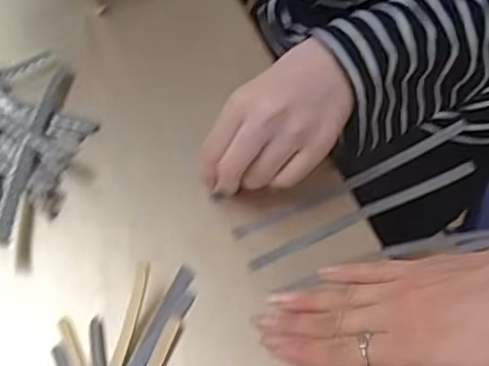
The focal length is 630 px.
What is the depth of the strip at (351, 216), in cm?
45.3
